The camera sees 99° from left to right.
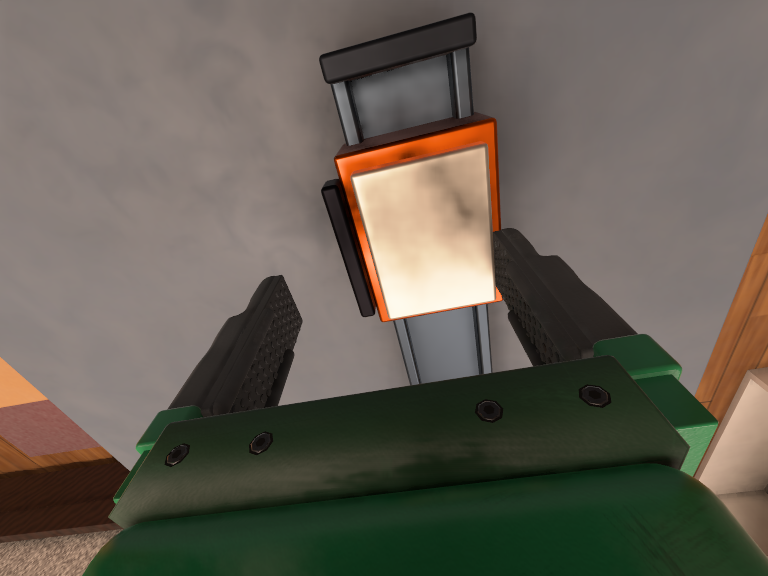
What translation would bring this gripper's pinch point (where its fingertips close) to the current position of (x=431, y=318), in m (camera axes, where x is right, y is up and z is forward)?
(0.030, -0.025, 0.072)

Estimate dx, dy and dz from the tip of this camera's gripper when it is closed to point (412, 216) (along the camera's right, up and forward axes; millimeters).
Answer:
(9, 27, -12)

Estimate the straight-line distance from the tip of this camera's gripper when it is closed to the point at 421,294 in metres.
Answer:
0.02

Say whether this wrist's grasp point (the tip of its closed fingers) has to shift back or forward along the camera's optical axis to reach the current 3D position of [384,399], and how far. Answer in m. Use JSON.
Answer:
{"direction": "back", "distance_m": 0.088}

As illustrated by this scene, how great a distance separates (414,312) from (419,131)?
0.277 feet

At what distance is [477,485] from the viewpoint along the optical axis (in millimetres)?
50

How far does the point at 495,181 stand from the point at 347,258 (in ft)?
0.24

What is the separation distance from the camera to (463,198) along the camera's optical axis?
0.452 feet

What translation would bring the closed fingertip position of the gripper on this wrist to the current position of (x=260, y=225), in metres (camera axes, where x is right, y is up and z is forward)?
(-0.079, 0.035, 0.049)

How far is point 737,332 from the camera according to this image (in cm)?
117.1

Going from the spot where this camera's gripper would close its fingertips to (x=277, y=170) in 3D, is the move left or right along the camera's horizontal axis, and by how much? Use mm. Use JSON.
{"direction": "left", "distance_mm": 63}

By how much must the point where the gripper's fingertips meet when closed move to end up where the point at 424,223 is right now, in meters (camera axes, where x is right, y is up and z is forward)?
(0.015, 0.024, -0.010)

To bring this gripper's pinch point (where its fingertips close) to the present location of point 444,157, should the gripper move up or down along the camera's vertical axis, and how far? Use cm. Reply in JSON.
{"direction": "up", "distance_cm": 4.7}

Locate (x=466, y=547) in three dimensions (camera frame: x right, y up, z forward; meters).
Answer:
(0.010, -0.033, 0.042)

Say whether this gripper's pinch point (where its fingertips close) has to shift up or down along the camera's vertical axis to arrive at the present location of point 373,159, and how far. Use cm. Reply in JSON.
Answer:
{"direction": "up", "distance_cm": 5.0}

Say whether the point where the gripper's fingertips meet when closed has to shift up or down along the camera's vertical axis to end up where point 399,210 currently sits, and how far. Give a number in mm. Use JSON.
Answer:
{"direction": "up", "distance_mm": 29}

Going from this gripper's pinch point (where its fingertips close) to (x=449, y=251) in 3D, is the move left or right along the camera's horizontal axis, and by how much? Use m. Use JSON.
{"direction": "right", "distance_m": 0.027}

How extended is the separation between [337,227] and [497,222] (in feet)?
0.24

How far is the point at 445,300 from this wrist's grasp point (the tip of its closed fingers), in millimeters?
32

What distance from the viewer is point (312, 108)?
16.9cm
